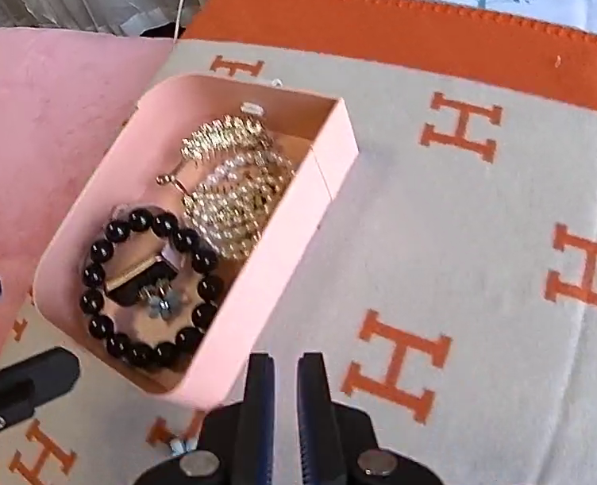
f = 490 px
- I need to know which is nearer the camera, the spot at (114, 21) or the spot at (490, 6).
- The spot at (490, 6)
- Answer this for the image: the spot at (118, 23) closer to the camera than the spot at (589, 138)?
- No
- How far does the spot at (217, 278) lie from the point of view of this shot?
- 25.9 centimetres
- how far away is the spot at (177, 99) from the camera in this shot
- 30.4 centimetres
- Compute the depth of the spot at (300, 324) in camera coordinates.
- 25.1 centimetres
